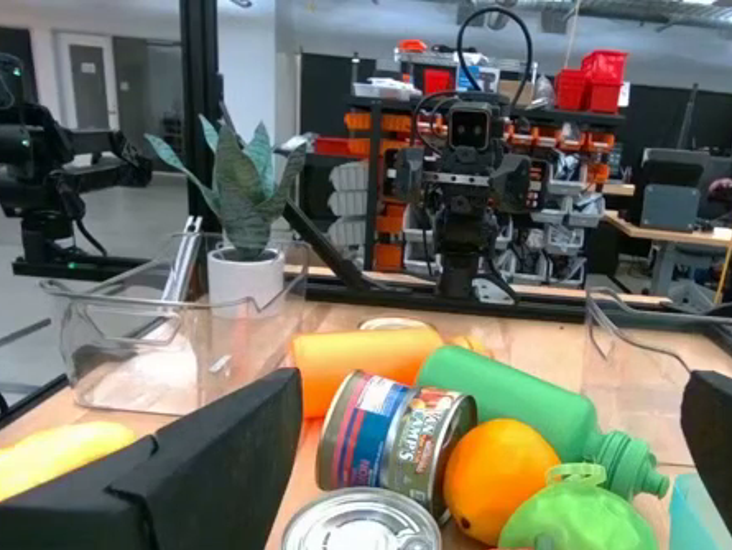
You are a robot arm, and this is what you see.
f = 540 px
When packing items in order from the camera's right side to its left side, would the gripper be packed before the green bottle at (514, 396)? No
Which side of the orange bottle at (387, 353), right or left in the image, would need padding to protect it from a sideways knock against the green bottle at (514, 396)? Right
